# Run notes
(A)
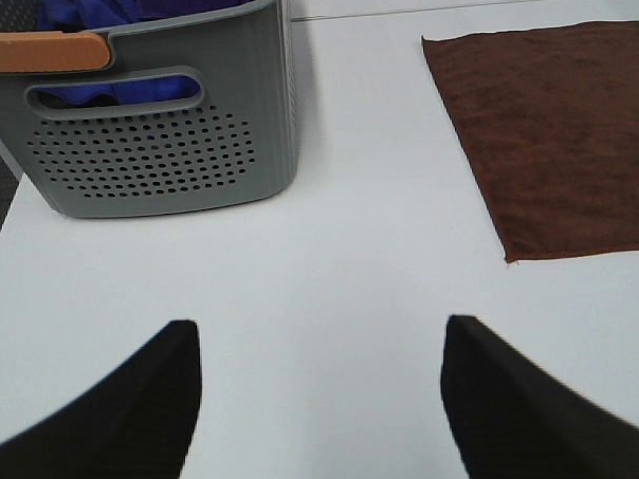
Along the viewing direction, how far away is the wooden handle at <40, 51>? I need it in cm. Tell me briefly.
About 33.3 centimeters from the camera.
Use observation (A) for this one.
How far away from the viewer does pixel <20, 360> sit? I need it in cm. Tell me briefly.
Maybe 39.7 centimeters.
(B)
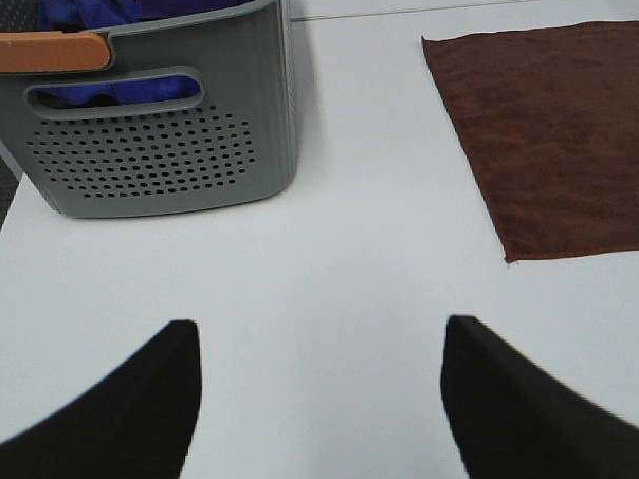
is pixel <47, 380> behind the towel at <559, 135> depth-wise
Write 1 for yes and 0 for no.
0
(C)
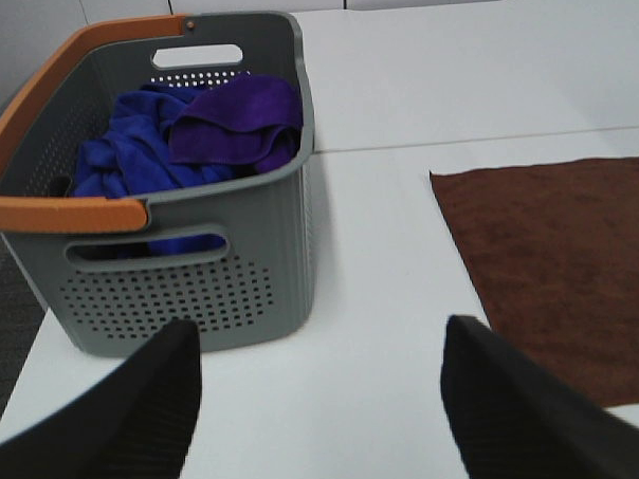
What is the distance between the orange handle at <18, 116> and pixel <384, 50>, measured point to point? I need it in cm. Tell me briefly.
Roughly 70.1 centimeters in a straight line.
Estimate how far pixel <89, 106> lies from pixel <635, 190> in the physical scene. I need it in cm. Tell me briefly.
Approximately 65.4 centimeters.
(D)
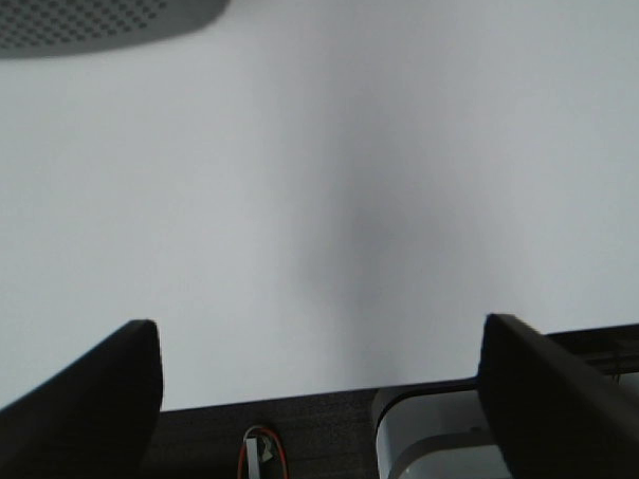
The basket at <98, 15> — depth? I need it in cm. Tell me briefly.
30.5 centimeters, roughly.
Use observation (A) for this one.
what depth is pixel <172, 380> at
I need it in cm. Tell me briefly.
10.0 centimeters or so.
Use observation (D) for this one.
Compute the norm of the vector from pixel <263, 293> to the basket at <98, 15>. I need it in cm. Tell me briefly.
Somewhere around 20.3 centimeters.
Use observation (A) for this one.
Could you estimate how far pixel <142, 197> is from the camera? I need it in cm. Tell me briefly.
Roughly 45.4 centimeters.
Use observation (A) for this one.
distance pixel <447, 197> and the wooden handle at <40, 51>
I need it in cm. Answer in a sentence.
I'd say 33.7 centimeters.
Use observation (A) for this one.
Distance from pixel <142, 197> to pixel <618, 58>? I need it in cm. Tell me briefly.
About 53.5 centimeters.
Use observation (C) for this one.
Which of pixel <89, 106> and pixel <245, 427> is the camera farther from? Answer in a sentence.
Pixel <89, 106>, it's more distant.
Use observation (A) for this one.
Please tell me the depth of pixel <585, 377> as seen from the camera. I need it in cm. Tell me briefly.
Depth: 36.7 centimeters.
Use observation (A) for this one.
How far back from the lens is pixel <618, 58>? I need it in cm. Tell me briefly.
Looks like 58.7 centimeters.
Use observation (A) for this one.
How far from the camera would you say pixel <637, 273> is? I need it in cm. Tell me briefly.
Approximately 41.6 centimeters.
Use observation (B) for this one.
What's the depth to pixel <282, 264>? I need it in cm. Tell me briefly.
Estimated at 43.9 centimeters.
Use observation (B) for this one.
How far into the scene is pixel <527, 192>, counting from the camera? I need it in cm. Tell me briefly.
Approximately 47.1 centimeters.
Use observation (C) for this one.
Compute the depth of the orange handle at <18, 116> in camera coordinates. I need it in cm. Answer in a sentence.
It's 47.1 centimeters away.
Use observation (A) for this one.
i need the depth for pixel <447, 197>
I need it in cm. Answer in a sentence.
That's 47.5 centimeters.
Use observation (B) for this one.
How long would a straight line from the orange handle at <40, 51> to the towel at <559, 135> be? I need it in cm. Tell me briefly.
roughly 45.2 centimeters
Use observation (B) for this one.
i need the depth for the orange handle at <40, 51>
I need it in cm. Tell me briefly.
Close to 33.3 centimeters.
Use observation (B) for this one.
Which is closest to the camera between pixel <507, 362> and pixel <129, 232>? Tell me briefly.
Pixel <507, 362>.
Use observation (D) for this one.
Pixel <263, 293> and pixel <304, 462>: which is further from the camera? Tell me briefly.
Pixel <304, 462>, I'd say.
